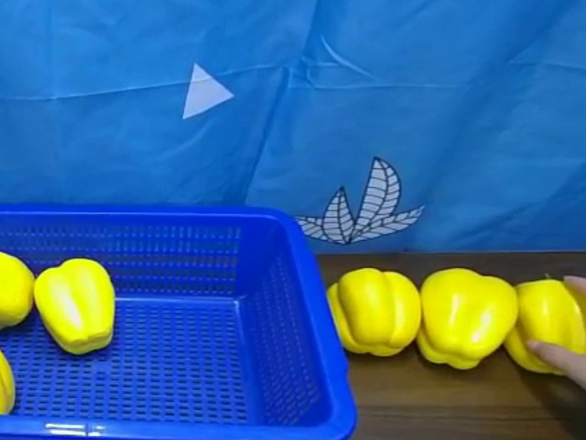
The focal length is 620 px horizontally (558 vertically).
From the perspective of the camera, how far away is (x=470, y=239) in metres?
0.766

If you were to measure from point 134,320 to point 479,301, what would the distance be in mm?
292

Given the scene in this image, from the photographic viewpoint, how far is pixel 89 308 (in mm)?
515

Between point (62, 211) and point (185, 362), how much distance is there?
0.672 ft

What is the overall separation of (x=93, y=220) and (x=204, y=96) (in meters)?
0.182

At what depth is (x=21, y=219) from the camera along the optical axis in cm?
57.3

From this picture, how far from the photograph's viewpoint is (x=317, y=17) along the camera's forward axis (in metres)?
0.559

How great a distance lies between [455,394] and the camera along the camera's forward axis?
0.601 metres

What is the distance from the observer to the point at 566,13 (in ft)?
1.978

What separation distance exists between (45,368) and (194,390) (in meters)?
0.135

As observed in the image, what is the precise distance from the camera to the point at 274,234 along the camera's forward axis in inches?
23.07

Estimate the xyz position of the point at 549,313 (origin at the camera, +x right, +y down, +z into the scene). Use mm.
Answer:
(202, 90, 617)

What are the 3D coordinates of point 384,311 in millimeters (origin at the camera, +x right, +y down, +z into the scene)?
(75, 88, 589)

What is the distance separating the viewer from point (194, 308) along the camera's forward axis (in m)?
0.613

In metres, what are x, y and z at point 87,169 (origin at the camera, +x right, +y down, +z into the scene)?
(-0.184, -0.056, 0.565)

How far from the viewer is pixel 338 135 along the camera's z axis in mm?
613
